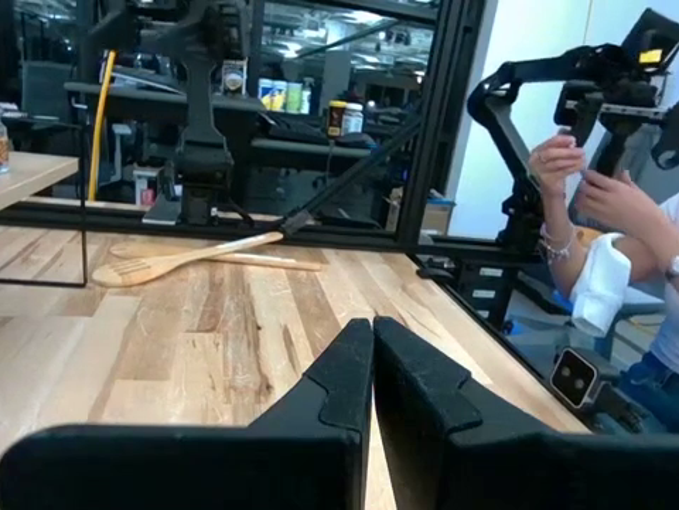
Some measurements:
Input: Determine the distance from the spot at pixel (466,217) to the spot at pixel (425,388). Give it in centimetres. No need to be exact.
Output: approximately 303 centimeters
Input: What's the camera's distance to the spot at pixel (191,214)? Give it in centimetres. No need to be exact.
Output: approximately 73 centimeters
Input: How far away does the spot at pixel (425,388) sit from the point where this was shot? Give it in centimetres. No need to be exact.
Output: approximately 7 centimeters
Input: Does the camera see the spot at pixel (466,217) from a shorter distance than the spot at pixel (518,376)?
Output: no
